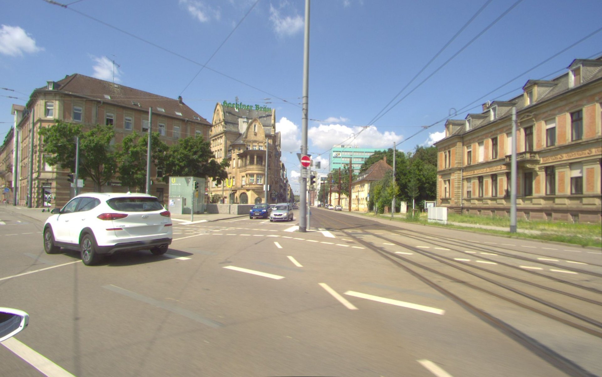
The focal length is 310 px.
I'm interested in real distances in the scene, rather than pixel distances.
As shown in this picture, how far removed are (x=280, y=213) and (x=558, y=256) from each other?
18887 mm

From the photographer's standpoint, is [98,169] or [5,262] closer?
[5,262]

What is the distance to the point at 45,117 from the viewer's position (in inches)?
1657

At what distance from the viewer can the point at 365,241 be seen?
1324 centimetres

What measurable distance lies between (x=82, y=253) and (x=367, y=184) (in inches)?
2735

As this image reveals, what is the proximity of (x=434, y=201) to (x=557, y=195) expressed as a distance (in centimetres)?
2815

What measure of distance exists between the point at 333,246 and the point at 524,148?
30.2 m

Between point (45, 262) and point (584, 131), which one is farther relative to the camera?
point (584, 131)

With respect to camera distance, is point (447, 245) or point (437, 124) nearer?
point (447, 245)

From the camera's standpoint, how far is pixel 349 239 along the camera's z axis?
13.5 meters

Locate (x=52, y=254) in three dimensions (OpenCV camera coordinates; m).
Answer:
(-6.47, 1.50, 8.01)

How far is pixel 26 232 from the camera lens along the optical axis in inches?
510

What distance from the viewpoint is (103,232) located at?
21.9 feet

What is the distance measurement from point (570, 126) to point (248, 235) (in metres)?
29.1

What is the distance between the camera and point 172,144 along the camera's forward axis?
48780 millimetres

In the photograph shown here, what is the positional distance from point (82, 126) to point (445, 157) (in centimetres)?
5334

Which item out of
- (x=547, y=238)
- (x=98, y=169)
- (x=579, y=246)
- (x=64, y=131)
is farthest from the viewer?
(x=98, y=169)

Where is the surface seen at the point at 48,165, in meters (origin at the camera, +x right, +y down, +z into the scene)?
(-34.75, -3.87, 42.32)

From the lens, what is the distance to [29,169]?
49.3 metres

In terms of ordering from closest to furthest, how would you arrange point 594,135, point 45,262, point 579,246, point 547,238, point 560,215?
1. point 45,262
2. point 579,246
3. point 547,238
4. point 594,135
5. point 560,215

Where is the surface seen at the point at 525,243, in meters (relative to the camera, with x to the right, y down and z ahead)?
(10.55, 2.19, 14.47)

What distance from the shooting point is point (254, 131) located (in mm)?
72013

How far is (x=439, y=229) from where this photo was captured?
21.6 meters
